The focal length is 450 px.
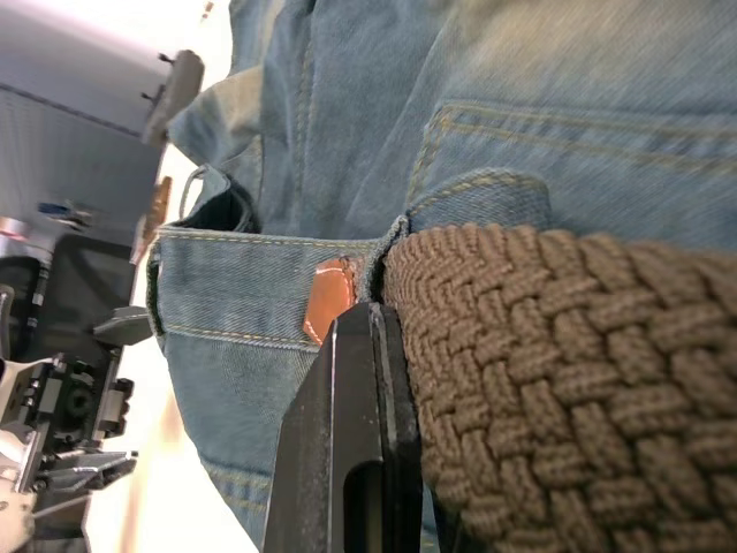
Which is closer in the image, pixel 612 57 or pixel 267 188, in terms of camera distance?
pixel 612 57

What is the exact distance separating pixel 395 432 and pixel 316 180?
6.06 inches

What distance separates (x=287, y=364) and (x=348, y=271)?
38 mm

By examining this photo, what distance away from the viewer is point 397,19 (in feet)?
0.605

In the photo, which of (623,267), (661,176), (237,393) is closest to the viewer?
(623,267)

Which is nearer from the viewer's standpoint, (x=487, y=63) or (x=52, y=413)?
(x=487, y=63)

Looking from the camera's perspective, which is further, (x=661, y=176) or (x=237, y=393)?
(x=237, y=393)

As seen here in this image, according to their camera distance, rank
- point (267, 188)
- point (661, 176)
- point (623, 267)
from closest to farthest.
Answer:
point (623, 267)
point (661, 176)
point (267, 188)

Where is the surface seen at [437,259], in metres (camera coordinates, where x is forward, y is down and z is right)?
(0.072, -0.002, 0.011)

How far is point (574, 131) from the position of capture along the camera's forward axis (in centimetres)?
12.2

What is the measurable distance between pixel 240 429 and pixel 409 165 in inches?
4.28

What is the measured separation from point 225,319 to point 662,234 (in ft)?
0.413

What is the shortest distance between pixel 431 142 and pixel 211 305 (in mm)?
92

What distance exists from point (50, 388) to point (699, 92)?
1.105ft

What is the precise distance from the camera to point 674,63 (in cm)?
11.0

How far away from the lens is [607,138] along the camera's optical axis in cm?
11.6

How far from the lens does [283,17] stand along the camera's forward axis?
247 millimetres

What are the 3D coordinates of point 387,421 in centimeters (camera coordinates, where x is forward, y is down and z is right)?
(6.2, 2.0, 0.3)

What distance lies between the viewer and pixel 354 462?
57 millimetres

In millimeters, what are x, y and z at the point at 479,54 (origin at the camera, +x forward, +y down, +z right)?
(151, -73, 38)

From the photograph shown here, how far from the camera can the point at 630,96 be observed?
115 millimetres

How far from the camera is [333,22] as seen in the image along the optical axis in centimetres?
20.5

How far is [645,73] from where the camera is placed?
11.4cm
